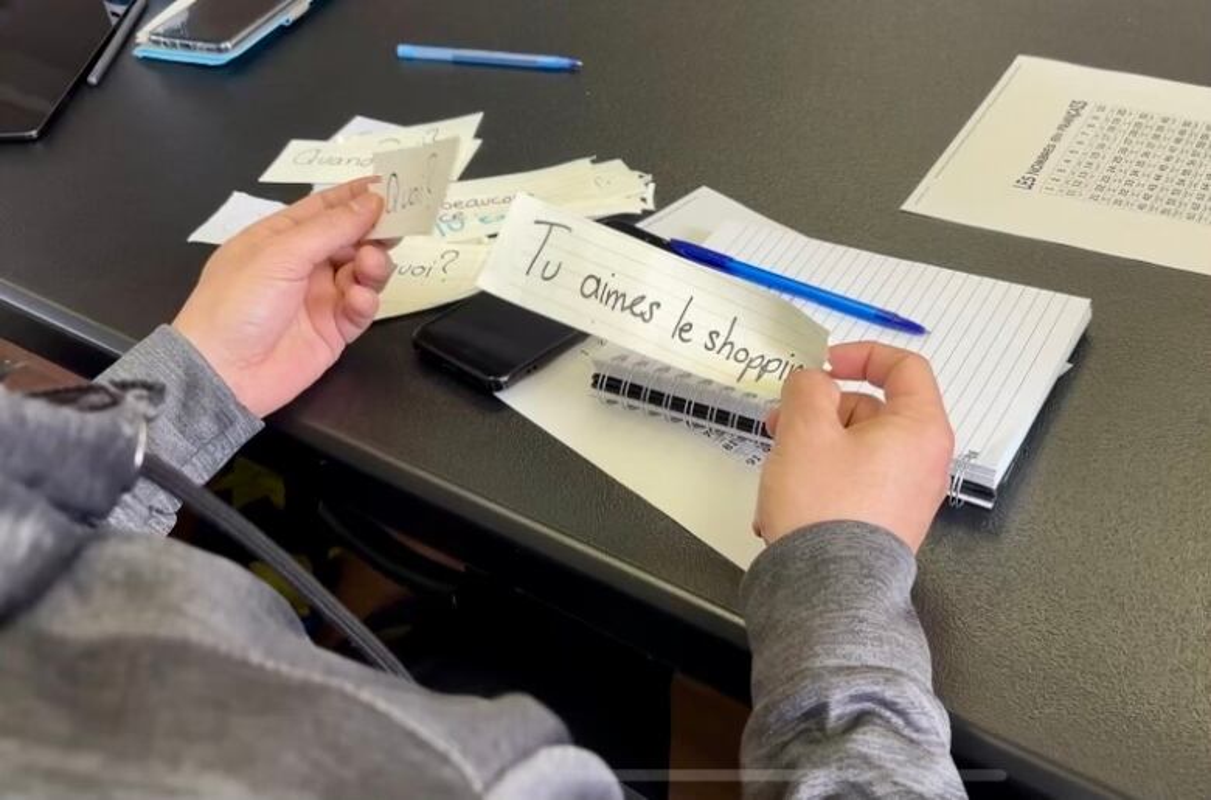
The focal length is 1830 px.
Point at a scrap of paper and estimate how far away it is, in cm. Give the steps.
Pixel: (649, 300)
Edges: (494, 244), (823, 362)
Size in the image = sqrt((823 - 494)**2 + (362 - 244)**2) = 350 px
True size ~ 13.9 cm
Distance = focal length * true size / size in the image = 1830 * 13.9 / 350 = 72.7 cm
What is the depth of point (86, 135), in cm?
95.2
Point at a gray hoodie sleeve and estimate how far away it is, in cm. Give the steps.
Pixel: (179, 424)
Edges: (163, 533), (190, 344)
Size in the image = sqrt((190 - 163)**2 + (533 - 344)**2) = 191 px
True size ~ 8.0 cm
Distance = focal length * true size / size in the image = 1830 * 8.0 / 191 = 76.6 cm
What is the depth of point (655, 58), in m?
0.957
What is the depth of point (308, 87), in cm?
97.6
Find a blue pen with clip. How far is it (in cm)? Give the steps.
Pixel: (777, 280)
Edges: (609, 224), (926, 333)
Size in the image = sqrt((926 - 609)**2 + (333 - 224)**2) = 335 px
True size ~ 14.2 cm
Distance = focal length * true size / size in the image = 1830 * 14.2 / 335 = 77.6 cm
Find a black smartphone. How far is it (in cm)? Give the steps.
Pixel: (492, 340)
Edges: (412, 340), (582, 337)
Size in the image = sqrt((582 - 412)**2 + (340 - 337)**2) = 170 px
True size ~ 7.2 cm
Distance = focal length * true size / size in the image = 1830 * 7.2 / 170 = 77.5 cm
